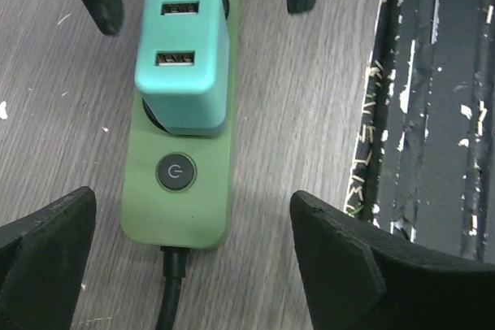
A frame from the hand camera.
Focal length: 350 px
1. If the photo is cropped starting at the upper edge, would the teal USB charger plug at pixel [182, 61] be removed before the round black button at pixel [175, 167]?
yes
2. If you slide a card upward over the picture from the bottom, which of the round black button at pixel [175, 167] or the teal USB charger plug disappears later?
the teal USB charger plug
